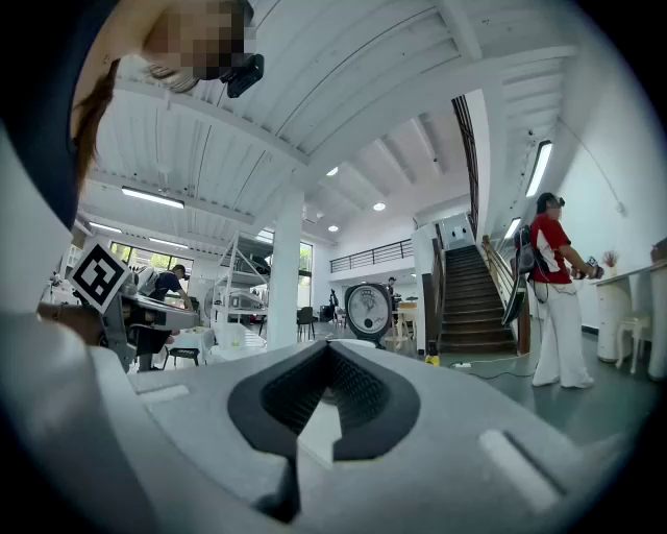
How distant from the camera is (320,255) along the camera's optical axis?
8.213m

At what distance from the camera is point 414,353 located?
2140 mm

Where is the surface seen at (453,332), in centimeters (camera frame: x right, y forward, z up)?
(208.5, 208.9, -119.0)

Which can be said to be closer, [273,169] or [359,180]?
[273,169]

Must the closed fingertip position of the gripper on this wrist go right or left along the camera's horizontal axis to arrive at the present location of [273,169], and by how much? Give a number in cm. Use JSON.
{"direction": "left", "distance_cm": 77.5}

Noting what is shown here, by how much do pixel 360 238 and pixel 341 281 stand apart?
2.376 meters

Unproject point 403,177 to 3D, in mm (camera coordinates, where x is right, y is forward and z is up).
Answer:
(2973, 5495, 3347)

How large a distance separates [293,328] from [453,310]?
9.840ft

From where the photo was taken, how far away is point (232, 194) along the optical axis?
236.3 centimetres

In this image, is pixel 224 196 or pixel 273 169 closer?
pixel 273 169

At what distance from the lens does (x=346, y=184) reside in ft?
19.265

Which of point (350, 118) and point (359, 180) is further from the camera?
point (359, 180)

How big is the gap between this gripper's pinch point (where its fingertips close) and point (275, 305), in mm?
1587

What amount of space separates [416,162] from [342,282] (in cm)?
625.4

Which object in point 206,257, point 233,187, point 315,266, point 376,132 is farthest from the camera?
point 315,266

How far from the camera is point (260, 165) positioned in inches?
72.80

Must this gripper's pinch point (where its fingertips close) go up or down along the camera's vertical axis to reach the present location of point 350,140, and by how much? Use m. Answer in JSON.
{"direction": "up", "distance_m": 1.269}

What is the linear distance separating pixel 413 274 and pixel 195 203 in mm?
7038

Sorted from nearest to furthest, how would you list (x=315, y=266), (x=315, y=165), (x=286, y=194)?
(x=315, y=165), (x=286, y=194), (x=315, y=266)

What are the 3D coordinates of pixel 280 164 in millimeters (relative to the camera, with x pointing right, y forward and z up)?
(-655, 1862, 1307)

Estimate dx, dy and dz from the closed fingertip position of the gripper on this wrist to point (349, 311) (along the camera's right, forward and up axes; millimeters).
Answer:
(115, 710, -216)

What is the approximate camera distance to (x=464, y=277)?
3247 millimetres

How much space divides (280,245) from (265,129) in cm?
133.6

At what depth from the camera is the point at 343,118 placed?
1272 millimetres

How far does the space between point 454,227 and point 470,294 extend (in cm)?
377.3

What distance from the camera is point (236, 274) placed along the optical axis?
1600 millimetres

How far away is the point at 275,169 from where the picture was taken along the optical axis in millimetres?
1938
